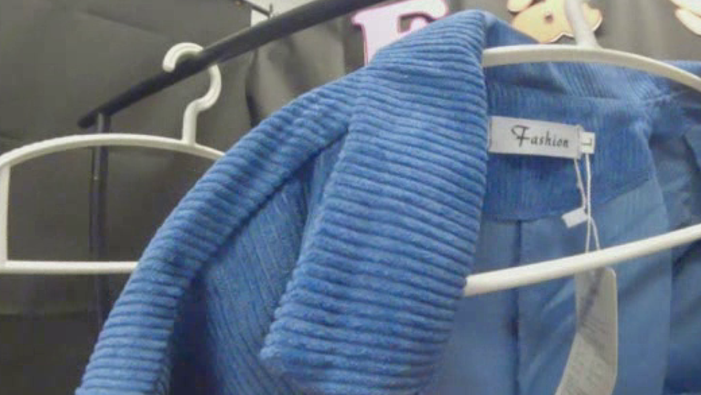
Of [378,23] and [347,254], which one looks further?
[378,23]

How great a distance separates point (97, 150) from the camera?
420mm

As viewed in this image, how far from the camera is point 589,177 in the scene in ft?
0.566

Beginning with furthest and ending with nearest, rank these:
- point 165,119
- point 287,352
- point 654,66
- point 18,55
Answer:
point 165,119 > point 18,55 > point 654,66 > point 287,352

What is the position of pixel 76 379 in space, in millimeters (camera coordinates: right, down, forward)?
(-609, 467, 741)

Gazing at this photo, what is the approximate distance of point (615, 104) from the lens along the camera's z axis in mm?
180

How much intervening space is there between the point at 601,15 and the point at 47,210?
1.391 metres

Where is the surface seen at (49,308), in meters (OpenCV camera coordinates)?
(-0.652, 0.278, 0.743)

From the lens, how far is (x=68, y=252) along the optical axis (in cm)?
79.7

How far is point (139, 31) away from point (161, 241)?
1.212m

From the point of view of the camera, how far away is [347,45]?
1.200m

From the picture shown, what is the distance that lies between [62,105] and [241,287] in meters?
1.008

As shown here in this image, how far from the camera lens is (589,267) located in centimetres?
14.5

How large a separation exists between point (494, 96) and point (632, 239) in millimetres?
98

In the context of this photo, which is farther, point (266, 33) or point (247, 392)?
point (266, 33)

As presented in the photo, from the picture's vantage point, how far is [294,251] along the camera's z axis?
12.9 centimetres

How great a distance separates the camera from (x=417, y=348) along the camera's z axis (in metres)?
0.100

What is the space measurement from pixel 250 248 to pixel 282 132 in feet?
0.140

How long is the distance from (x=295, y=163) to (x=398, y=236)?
0.149 feet

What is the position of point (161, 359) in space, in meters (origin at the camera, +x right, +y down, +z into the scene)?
(-0.057, 0.056, 0.113)

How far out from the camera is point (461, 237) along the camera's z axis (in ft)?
0.355

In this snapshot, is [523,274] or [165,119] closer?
[523,274]

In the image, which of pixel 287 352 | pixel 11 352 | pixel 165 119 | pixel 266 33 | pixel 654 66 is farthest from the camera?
pixel 165 119
